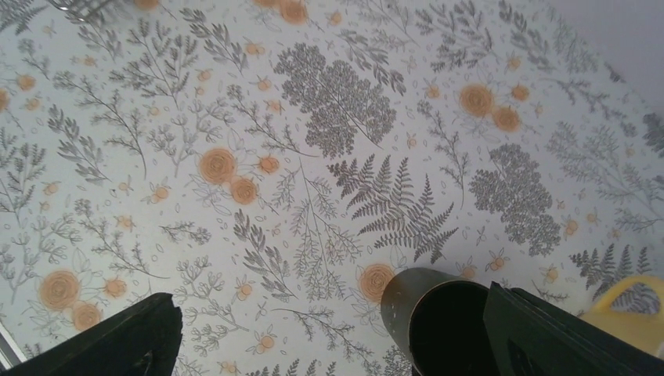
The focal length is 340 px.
Moving straight along its axis, the tool tip reaches the level of the dark green mug at x=427, y=325 after 185 mm.
Getting the TCP in line with the pale yellow mug at x=637, y=328 takes 259 mm right and 161 mm down.
You point straight at the dark green mug at x=427, y=325 after moving 91 mm right and 203 mm down.
Along the camera's viewing axis, the pale yellow mug at x=637, y=328 is 290 mm out.
